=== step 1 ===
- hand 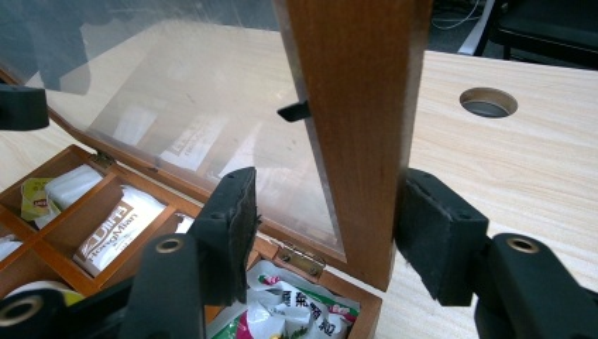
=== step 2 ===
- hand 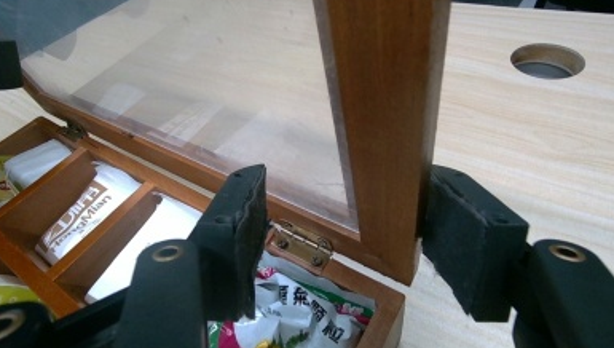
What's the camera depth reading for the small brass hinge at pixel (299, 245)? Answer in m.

0.136

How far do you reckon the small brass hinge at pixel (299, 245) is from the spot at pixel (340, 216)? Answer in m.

0.039

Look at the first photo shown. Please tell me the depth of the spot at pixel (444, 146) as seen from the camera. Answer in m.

0.264

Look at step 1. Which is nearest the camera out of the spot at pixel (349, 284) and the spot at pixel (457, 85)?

spot at pixel (349, 284)

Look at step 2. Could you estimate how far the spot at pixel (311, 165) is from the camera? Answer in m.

0.093

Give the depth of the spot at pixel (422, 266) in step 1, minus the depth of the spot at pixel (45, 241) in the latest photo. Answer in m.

-0.106

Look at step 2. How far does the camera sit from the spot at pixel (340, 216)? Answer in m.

0.102

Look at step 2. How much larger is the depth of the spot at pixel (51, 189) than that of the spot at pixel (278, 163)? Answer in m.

0.087

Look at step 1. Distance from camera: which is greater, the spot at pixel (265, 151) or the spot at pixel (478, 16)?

spot at pixel (478, 16)

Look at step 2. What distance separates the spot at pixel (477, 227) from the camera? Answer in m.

0.069

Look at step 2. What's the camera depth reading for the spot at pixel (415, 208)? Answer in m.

0.078

